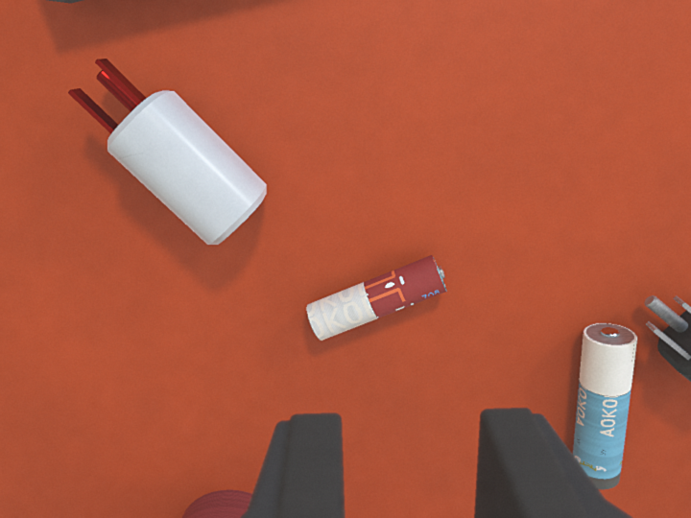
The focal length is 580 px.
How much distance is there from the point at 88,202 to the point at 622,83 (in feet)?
0.62

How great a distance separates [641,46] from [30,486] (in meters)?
0.29

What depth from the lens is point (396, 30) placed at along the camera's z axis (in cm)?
18.9

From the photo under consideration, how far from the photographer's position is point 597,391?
218mm

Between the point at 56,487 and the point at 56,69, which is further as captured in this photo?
the point at 56,487

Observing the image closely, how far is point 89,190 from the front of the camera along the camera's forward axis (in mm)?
208

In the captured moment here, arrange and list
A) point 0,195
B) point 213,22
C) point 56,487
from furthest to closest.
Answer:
1. point 56,487
2. point 0,195
3. point 213,22

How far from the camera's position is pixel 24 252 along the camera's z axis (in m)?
0.22

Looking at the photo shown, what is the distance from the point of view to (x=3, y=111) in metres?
0.20

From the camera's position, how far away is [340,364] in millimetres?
233

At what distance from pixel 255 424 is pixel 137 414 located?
49 millimetres

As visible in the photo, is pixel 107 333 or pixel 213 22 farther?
pixel 107 333

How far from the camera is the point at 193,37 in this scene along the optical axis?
190mm

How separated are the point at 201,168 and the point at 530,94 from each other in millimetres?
111

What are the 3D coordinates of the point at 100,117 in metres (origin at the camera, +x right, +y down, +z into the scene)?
(-0.074, -0.043, 0.176)

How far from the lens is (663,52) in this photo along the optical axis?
0.19 metres

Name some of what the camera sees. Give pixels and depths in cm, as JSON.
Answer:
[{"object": "battery", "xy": [376, 297], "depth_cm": 20.8}, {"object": "charger", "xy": [177, 157], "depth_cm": 17.5}]

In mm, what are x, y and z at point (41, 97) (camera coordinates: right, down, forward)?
(-102, -54, 197)
